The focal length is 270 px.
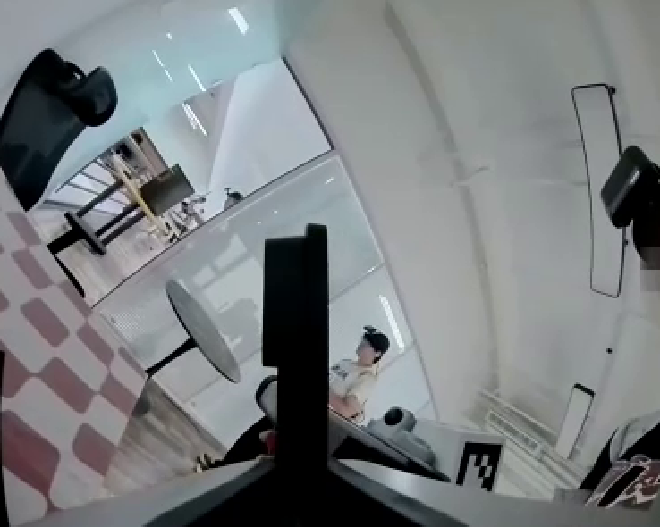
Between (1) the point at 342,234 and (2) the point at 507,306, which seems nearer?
(1) the point at 342,234

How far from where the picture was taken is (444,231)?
9.185 feet

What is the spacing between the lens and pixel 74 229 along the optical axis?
34.84 inches

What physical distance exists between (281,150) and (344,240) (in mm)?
1285

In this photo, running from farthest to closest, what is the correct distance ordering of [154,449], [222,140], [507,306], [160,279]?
[222,140] > [507,306] > [160,279] > [154,449]

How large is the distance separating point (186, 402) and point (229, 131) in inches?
127.89

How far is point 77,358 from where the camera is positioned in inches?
11.85

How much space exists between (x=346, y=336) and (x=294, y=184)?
58.57 inches

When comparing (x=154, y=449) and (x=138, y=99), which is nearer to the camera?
(x=154, y=449)

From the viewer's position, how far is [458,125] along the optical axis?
7.892 ft

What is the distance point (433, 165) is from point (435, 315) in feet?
5.143

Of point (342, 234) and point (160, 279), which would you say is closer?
point (160, 279)

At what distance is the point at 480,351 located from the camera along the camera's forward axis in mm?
3375

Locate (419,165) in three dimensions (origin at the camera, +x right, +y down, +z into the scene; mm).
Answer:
(843, -945, 2580)

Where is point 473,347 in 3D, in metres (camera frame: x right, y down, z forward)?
(1.916, 1.024, 3.298)

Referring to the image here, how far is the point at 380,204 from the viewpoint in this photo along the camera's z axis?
98.57 inches

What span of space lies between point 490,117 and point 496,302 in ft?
6.694

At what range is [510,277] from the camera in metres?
2.716

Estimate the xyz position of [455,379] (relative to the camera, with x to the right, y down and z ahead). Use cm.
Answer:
(173.9, 148.8, 331.1)

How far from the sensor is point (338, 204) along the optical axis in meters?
2.421

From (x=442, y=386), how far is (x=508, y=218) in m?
2.209

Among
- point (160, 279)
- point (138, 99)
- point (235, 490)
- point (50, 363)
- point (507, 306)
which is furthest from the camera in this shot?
point (507, 306)

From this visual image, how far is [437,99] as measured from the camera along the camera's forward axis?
2.428 m
